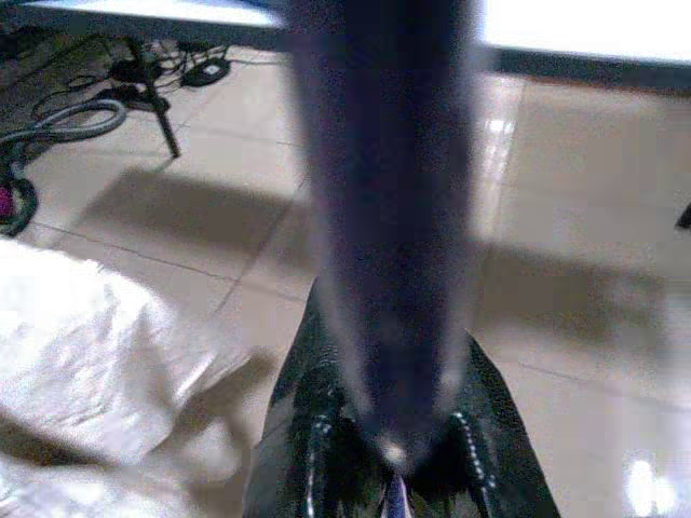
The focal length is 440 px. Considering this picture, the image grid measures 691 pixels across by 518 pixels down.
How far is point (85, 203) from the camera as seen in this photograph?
999mm

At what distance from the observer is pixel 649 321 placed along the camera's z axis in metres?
0.819

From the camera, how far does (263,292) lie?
858 millimetres

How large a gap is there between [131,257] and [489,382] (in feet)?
3.153

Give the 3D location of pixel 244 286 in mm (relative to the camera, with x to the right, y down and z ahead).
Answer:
(-200, 64, 867)

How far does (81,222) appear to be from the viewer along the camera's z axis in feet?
3.153

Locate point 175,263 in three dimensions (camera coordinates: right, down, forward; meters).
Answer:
(-0.349, 0.020, 0.896)

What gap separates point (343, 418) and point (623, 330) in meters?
0.924

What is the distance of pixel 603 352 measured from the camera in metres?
0.799

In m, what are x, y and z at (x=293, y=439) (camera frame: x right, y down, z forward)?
(-0.006, 0.023, 0.054)

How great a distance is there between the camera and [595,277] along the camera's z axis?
85.1 centimetres

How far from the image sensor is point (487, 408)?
0.059m

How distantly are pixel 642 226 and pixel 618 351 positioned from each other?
287 millimetres

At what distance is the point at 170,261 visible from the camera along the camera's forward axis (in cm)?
89.8

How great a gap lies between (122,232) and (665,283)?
111.3 centimetres

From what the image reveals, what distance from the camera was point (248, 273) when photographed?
0.886 m

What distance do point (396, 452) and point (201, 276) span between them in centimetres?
86.8

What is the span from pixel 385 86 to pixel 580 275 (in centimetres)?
91.9
